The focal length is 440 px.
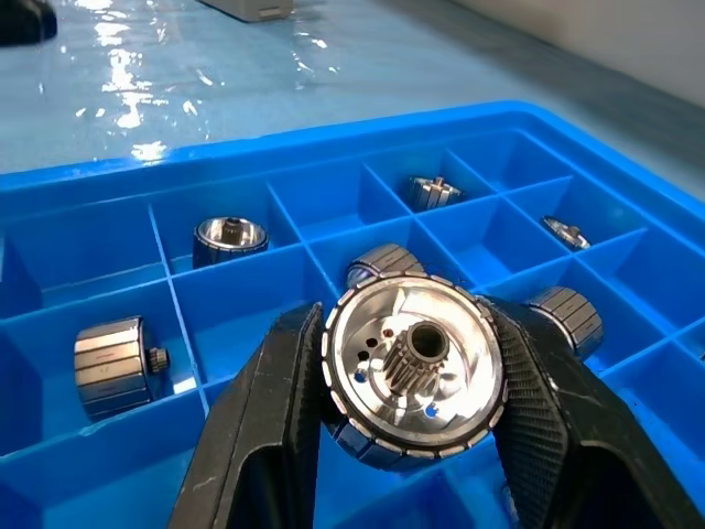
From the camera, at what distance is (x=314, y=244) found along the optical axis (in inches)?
7.19

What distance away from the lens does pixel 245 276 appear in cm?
17.5

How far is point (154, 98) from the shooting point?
353 millimetres

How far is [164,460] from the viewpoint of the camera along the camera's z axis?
0.141 meters

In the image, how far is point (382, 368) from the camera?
78 mm

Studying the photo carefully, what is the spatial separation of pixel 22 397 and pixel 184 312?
0.190 feet

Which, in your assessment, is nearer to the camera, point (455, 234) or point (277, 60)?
point (455, 234)

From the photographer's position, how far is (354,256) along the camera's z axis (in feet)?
0.639

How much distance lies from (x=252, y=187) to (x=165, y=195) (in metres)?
0.040

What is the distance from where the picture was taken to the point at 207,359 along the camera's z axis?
17.2 cm

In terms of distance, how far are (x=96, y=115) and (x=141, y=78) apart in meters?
0.076

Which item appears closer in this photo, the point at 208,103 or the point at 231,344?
the point at 231,344

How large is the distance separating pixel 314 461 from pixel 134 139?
0.297 metres

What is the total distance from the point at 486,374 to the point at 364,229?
0.394ft

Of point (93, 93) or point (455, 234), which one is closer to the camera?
point (455, 234)

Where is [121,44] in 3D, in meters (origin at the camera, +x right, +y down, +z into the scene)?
(-0.234, -0.231, 0.438)

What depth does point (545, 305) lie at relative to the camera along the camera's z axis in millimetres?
173

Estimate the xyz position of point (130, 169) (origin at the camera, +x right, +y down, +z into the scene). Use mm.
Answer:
(-90, -41, 177)

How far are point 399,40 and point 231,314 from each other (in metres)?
0.465

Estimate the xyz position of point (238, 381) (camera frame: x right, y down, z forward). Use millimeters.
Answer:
(-17, 18, 68)

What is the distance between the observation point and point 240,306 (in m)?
0.184

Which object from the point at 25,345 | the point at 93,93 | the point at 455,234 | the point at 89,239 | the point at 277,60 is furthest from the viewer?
the point at 277,60

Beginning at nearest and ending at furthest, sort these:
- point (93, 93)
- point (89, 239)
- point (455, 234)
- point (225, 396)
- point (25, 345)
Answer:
point (225, 396)
point (25, 345)
point (89, 239)
point (455, 234)
point (93, 93)
